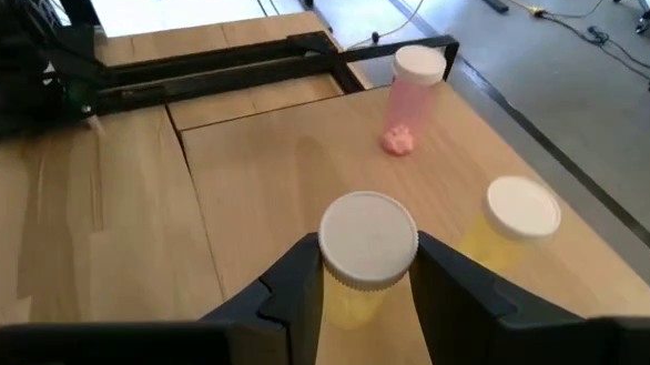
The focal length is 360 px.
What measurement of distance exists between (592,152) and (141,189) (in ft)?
6.382

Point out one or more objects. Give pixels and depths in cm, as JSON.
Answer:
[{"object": "pink bottle", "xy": [409, 95], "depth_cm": 19.2}, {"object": "yellow bottle", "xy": [515, 220], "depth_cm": 12.2}]

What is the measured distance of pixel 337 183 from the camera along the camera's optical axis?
20.6 centimetres

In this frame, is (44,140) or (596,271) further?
(44,140)

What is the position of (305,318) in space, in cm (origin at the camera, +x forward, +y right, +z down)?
(7.5, -0.4, 2.9)

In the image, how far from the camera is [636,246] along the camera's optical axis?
133.3 cm

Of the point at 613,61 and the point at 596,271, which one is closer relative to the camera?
the point at 596,271

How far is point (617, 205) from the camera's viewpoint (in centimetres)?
145.6

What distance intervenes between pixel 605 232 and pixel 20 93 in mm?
1761

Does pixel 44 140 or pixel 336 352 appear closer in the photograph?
pixel 336 352

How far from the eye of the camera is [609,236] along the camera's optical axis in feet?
4.453

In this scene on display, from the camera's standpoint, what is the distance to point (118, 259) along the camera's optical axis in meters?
0.327

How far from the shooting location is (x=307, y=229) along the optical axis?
186 mm

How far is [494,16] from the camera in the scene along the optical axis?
96.66 inches

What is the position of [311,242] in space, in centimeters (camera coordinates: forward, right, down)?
(9.7, -0.4, 1.6)

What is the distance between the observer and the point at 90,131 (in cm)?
42.5

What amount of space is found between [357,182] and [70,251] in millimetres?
285

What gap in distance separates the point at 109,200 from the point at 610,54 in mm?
2879
